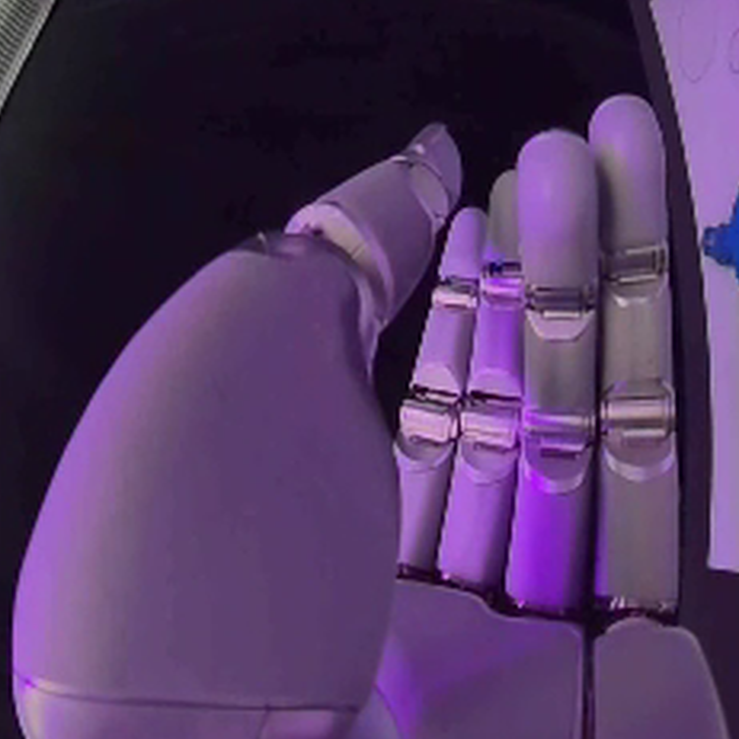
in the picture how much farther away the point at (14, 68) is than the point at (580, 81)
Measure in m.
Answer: 0.496
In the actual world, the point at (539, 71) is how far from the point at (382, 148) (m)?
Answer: 0.282
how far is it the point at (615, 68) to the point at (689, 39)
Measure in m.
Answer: 0.424
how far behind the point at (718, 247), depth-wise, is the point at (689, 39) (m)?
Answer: 0.035
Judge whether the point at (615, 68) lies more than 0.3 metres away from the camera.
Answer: Yes
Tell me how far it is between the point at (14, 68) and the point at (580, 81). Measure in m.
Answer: 1.775
